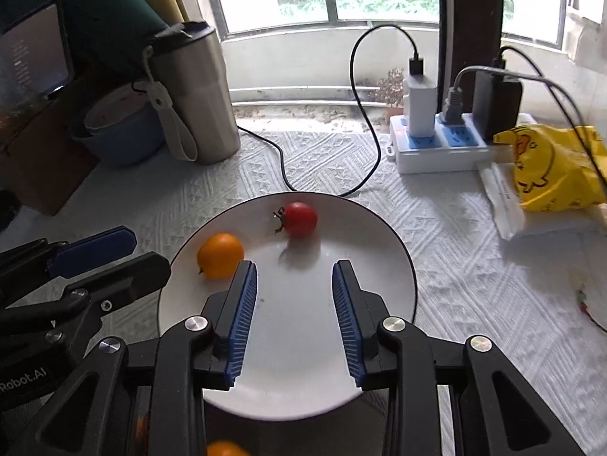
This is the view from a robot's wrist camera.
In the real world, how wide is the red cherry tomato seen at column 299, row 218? Approx. 0.029 metres.
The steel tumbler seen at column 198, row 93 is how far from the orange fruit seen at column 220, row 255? Approx. 0.170 metres.
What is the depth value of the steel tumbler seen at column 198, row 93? Approx. 0.280 metres.
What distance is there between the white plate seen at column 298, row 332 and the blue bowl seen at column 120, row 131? Approx. 0.301 metres.
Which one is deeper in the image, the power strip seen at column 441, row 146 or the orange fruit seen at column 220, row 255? The power strip.
